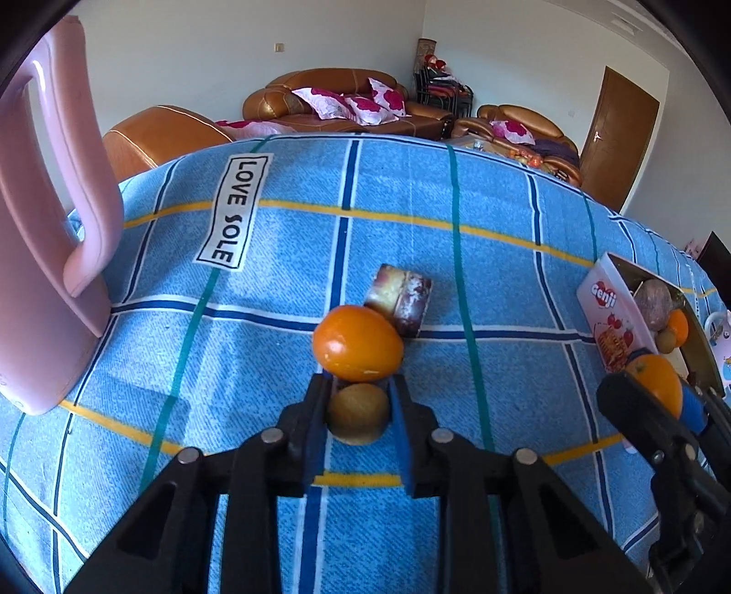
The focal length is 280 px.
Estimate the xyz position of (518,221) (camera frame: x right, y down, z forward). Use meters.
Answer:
(0.130, -0.074, 0.191)

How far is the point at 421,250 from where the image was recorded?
178 mm

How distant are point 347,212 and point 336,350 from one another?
10.7cm

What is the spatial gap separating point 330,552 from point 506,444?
9.5 cm

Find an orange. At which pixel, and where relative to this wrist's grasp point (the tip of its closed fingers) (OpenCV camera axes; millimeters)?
[357,344], offset (0, -22, -19)

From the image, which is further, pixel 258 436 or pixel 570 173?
pixel 570 173

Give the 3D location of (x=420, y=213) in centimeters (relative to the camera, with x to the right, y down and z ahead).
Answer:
(4.4, -7.0, 18.4)

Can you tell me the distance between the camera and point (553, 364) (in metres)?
0.142

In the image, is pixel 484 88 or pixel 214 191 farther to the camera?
pixel 484 88

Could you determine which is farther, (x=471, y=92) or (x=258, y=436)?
(x=471, y=92)

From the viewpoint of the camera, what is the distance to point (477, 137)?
2.066 meters

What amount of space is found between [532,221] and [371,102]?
2411 millimetres

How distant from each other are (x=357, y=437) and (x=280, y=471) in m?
0.039

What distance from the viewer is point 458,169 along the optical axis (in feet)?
0.627

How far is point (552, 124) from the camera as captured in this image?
223.5cm

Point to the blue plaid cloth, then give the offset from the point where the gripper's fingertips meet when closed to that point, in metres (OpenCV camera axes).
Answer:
[503, 256], offset (0.109, -0.076, 0.055)

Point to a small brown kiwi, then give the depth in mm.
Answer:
(357, 412), 99 mm

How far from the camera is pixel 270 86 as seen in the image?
1.625 m

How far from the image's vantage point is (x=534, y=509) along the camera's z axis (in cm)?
4.3

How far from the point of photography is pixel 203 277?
0.504 feet
